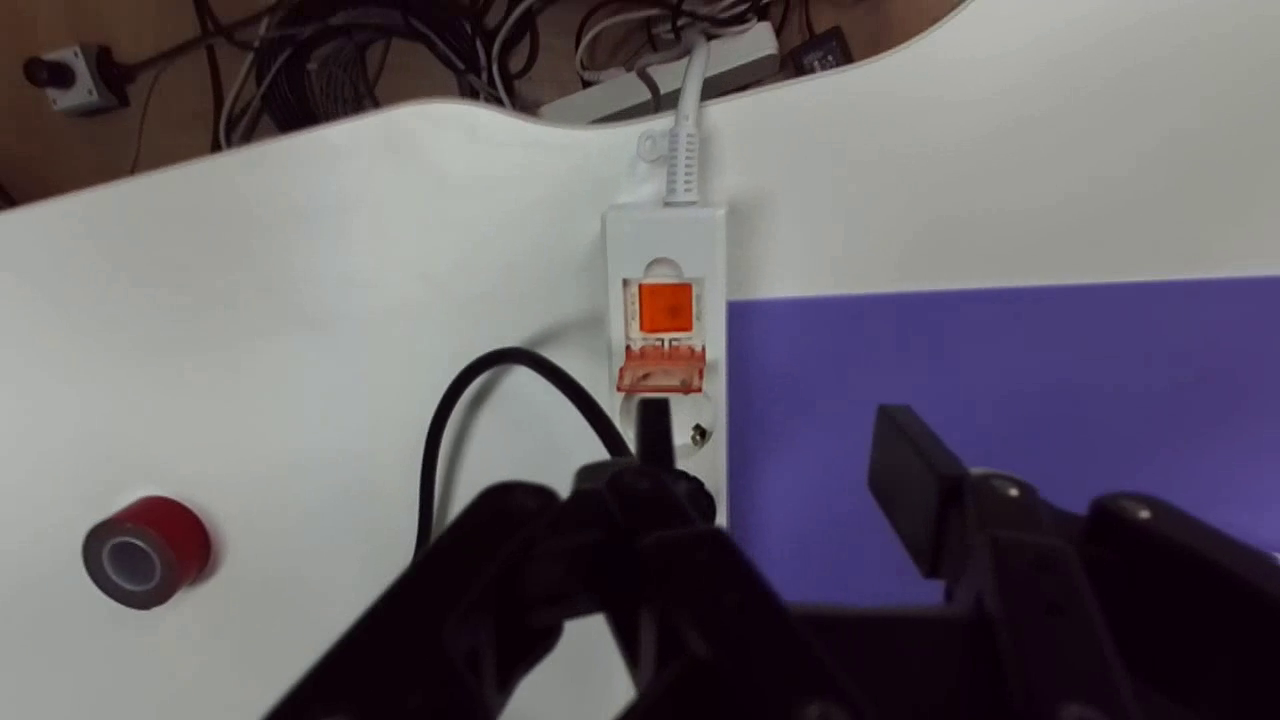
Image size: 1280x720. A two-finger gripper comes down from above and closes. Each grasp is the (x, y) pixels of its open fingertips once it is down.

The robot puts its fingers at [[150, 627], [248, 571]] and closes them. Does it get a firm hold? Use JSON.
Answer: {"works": false, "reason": "slips"}

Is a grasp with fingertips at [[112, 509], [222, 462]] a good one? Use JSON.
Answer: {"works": false, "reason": "finger_hits_object"}

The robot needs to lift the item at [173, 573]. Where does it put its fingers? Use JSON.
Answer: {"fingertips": [[106, 491], [203, 598]]}

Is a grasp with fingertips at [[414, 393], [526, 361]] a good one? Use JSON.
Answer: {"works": false, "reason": "finger_hits_object"}

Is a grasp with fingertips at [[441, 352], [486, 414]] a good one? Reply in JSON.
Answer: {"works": true}

